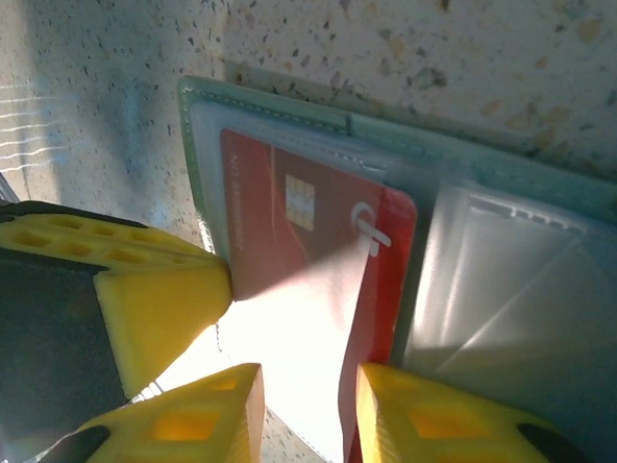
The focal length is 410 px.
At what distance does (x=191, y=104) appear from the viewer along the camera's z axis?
117mm

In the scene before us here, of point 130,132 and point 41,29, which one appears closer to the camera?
point 130,132

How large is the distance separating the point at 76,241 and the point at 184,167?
0.044 metres

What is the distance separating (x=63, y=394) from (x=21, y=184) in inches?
15.65

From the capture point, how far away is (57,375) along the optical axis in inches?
3.81

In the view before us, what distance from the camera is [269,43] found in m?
0.092

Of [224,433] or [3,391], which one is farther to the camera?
[3,391]

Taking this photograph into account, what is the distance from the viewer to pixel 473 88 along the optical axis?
0.207 ft

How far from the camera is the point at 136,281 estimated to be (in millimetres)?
99

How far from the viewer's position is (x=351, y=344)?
0.308ft

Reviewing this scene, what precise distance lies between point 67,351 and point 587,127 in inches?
4.41

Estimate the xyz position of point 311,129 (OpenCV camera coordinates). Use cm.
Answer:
(0.1, -2.1, 8.4)

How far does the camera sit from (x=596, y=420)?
0.062m

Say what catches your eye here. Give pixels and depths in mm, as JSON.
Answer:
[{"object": "red card", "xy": [302, 238], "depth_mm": 94}]

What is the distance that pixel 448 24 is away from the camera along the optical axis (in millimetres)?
63

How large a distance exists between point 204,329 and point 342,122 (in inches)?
2.85

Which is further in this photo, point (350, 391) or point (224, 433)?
point (350, 391)

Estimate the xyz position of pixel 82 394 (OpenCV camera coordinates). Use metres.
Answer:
(-0.056, 0.040, 0.099)
